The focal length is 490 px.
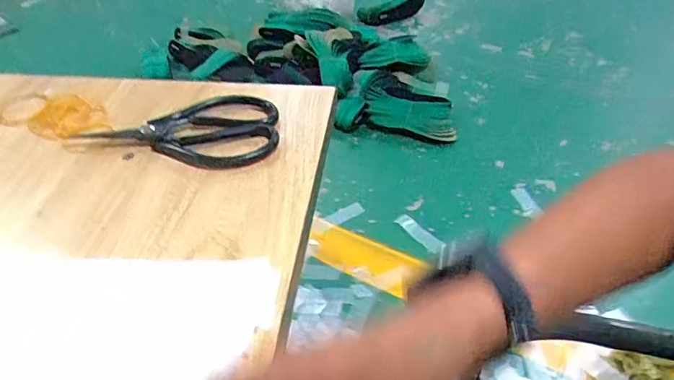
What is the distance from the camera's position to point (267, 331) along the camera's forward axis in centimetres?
31.3

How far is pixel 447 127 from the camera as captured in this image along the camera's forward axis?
1686 mm

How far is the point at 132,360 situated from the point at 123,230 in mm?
114

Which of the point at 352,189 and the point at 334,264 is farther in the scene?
the point at 352,189

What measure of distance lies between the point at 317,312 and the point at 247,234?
886mm

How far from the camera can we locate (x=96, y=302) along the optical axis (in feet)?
1.105

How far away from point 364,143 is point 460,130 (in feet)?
1.087

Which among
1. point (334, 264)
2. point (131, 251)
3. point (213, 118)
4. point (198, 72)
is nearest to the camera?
point (131, 251)

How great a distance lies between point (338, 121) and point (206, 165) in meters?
1.331

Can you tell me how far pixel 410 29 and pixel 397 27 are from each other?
3.53 inches

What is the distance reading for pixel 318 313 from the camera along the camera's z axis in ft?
3.984

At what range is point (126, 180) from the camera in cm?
42.5

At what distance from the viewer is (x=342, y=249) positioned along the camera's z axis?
136.3 cm

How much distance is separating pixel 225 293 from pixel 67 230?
153 mm

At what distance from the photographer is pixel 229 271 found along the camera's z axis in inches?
13.20

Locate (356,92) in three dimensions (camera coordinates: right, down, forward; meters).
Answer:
(0.072, -0.351, 1.785)

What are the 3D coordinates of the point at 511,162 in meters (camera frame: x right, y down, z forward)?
(0.554, -0.088, 1.566)

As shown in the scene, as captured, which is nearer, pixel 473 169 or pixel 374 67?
pixel 473 169

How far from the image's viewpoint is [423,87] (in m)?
1.938

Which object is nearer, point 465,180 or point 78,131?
point 78,131

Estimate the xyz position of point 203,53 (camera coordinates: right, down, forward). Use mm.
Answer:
(-584, -594, 2152)

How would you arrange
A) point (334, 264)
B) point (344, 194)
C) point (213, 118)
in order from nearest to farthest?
point (213, 118) < point (334, 264) < point (344, 194)

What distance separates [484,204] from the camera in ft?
4.950
